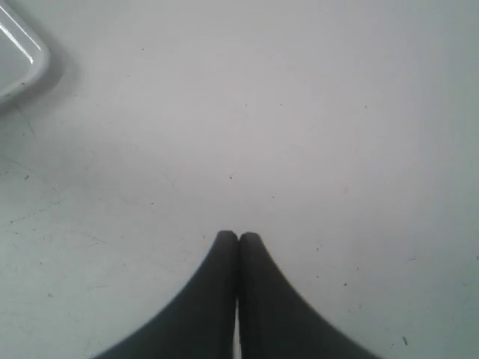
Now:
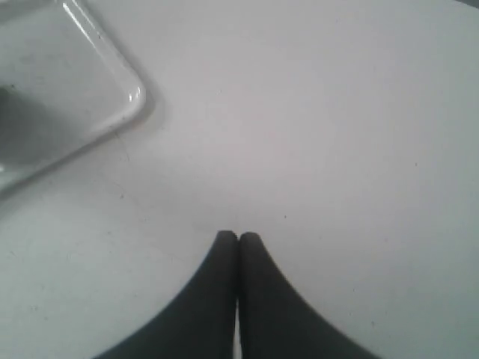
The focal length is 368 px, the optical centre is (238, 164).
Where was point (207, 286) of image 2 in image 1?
on the gripper
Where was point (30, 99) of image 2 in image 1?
out of view
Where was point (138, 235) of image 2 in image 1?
[53, 220]
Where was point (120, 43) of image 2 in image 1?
[17, 7]
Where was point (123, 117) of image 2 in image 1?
[24, 85]
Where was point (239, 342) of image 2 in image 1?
on the gripper
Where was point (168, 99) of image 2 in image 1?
[79, 61]
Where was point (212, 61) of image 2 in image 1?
[130, 17]
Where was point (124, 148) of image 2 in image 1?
[27, 121]
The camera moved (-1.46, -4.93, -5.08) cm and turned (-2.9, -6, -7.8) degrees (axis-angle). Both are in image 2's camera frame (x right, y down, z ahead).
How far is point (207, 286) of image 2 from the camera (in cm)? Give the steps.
Match in image 1: it moves with the camera, so can't triangulate
Depth by eye ~ 8.3 cm
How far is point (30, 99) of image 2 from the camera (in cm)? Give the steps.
Match in image 1: out of view, so can't triangulate
Depth by eye ~ 34.6 cm
